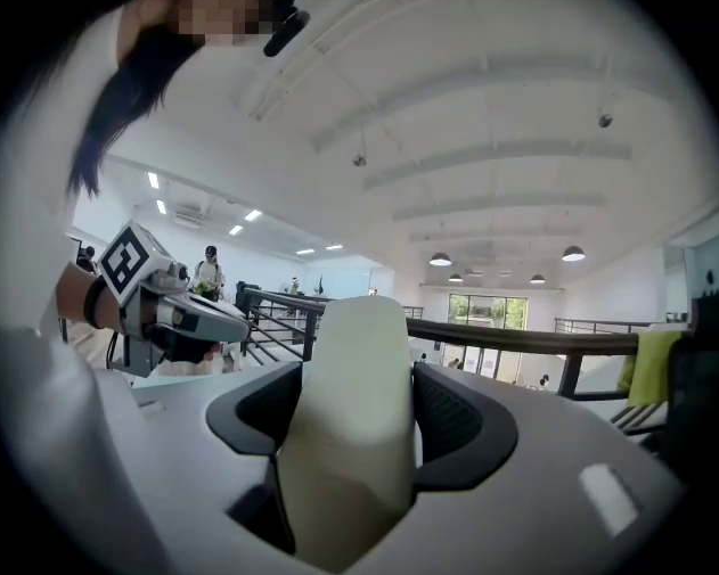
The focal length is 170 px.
Input: How far away does the surface at (x=307, y=210) sit from the point where this was shot?
Output: 2.72 meters.
Input: Which one is more distant from the lens: the surface at (x=227, y=142) or the surface at (x=490, y=245)?
Output: The surface at (x=490, y=245).
Input: Check whether the distance from the camera to the surface at (x=243, y=175) is below 4 meters. Write 1 for yes and 0 for no.
Output: 1
Input: Which one's further back, the surface at (x=333, y=186) or the surface at (x=482, y=297)?
Output: The surface at (x=482, y=297).
Input: what is distance between the surface at (x=227, y=142) and the surface at (x=307, y=210)
Output: 1.60 meters.
